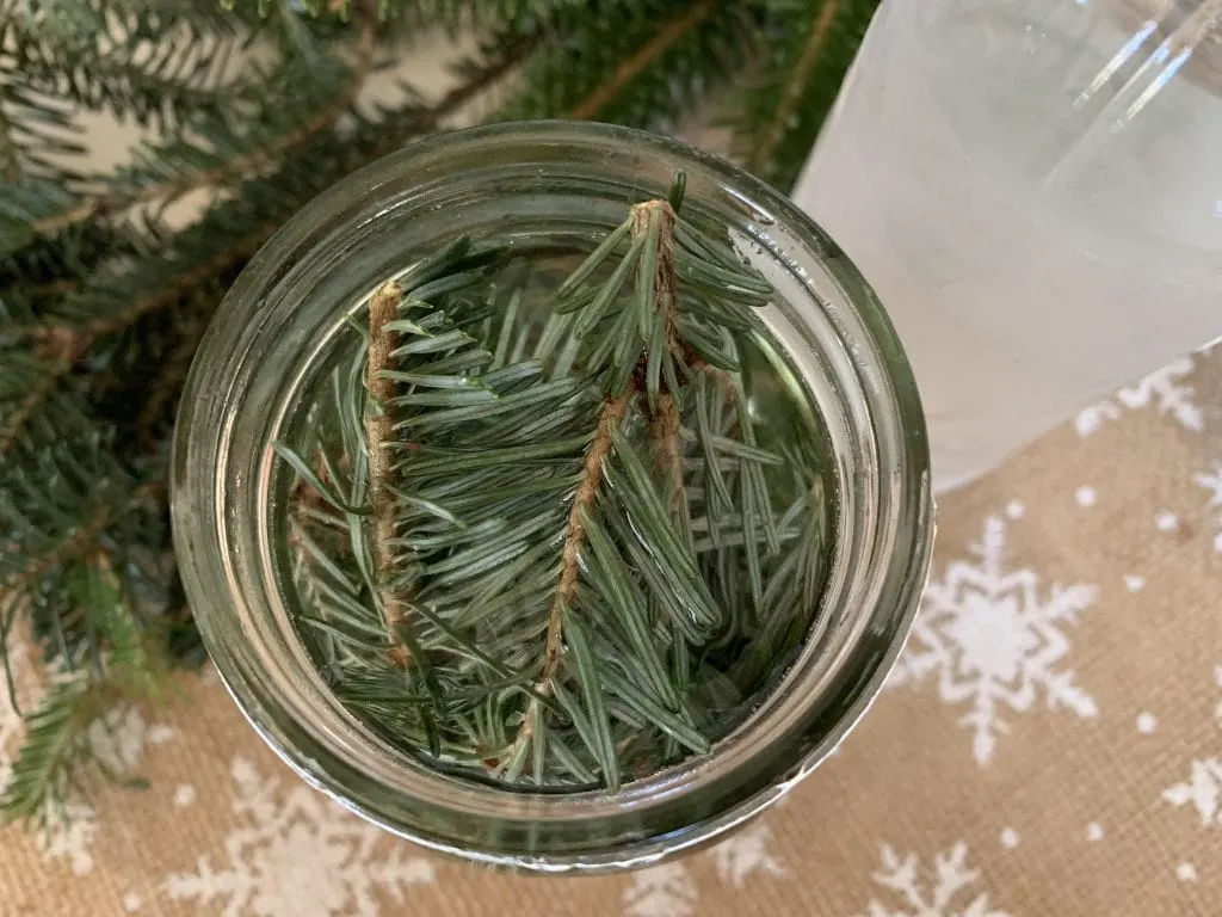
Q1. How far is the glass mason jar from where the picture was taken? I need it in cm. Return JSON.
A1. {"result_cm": 19.2}

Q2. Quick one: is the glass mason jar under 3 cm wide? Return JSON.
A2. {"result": false}

